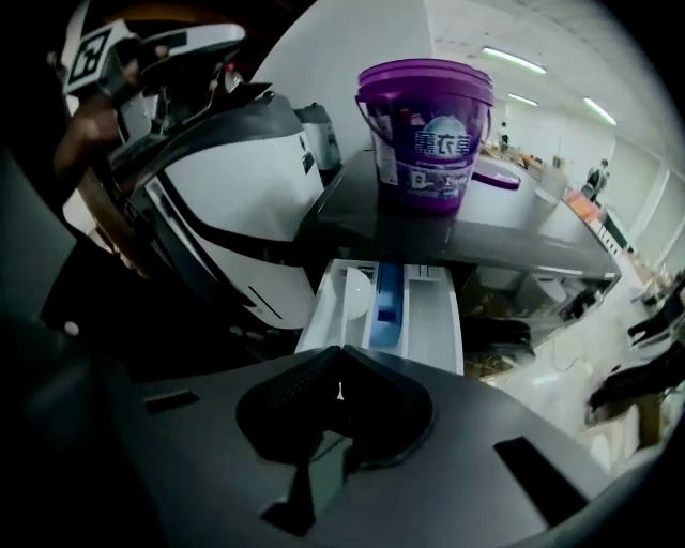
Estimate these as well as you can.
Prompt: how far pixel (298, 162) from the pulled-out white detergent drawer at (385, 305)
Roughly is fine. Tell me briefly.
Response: Straight line: 44 cm.

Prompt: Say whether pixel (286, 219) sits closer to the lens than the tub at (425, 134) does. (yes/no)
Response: No.

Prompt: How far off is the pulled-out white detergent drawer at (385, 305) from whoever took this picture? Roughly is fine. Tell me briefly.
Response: The camera is 18 cm from the pulled-out white detergent drawer at (385, 305).

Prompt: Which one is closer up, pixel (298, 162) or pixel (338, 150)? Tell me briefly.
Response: Pixel (298, 162), by the look of it.

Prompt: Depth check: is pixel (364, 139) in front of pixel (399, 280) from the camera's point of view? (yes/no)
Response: No.

